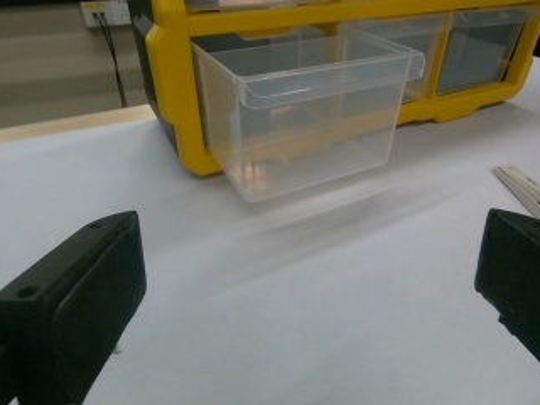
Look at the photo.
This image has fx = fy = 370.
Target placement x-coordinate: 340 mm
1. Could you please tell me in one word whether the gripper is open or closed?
Open
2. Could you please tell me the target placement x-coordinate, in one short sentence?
The target placement x-coordinate is 340 mm.
3. depth of the spot seen at (530,193)
266 mm
4. Give me the direct distance from the surface at (480,367) to the surface at (365,225).
106 mm
5. What is the direct line distance between the surface at (184,58) and the spot seen at (530,193)?
263 mm
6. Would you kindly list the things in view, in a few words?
Yellow drawer cabinet, clear drawers, white table, wall outlet, cable, black gripper fingers
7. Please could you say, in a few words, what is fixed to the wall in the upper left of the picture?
A white outlet with a cable
